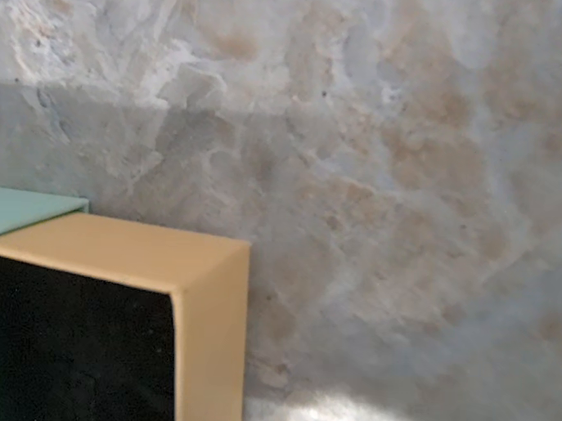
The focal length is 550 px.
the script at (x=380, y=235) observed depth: no script in view
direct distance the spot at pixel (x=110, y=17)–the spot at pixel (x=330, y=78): 2.0 inches
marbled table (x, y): (x=491, y=63)
